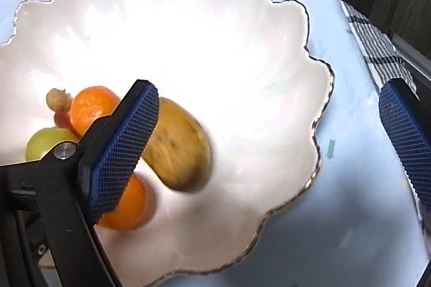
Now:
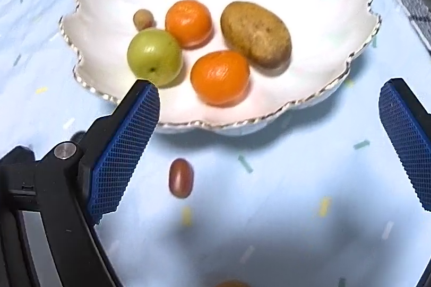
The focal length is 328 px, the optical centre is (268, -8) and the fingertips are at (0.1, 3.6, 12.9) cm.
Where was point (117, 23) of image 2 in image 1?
[31, 101]
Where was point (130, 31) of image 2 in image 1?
[44, 113]
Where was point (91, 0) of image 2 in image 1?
out of view
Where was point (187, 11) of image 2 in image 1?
[90, 107]
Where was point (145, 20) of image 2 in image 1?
[58, 103]
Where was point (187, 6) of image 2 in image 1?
[91, 99]
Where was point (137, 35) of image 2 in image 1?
[37, 133]
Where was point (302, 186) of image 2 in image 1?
out of view
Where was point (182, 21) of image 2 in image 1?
[83, 119]
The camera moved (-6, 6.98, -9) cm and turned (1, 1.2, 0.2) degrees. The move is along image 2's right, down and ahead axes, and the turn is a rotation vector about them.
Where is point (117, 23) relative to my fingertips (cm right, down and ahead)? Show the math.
Match in image 1: (31, 101)
Lens distortion: too large to triangulate
Estimated depth ≈ 30.6 cm
Right of the camera ≈ -15.3 cm
Down from the camera ≈ 3.1 cm
From the fingertips = (right, down, depth) - fingertips = (-15.3, 3.1, 30.6) - (0.1, 3.6, 12.9) = (-15.4, -0.5, 17.7) cm
Between the fingers? no
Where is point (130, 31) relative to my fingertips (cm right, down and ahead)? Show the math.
Match in image 1: (44, 113)
Lens distortion: too large to triangulate
Estimated depth ≈ 31.0 cm
Right of the camera ≈ -14.0 cm
Down from the camera ≈ 4.0 cm
From the fingertips = (right, down, depth) - fingertips = (-14.0, 4.0, 31.0) - (0.1, 3.6, 12.9) = (-14.1, 0.4, 18.1) cm
Between the fingers? no
